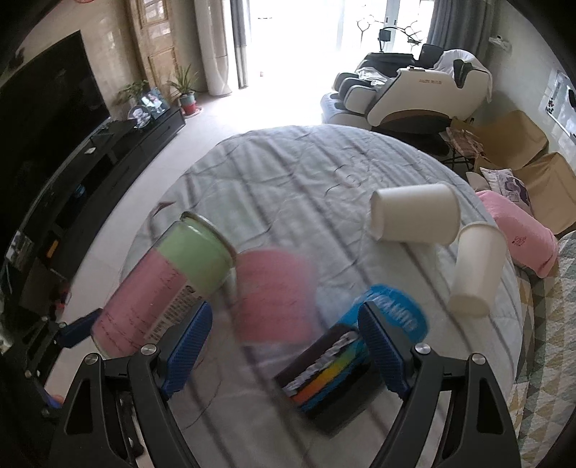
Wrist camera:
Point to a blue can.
(345, 356)
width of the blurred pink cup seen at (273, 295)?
5.7 cm
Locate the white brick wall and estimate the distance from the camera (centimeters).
Not visible
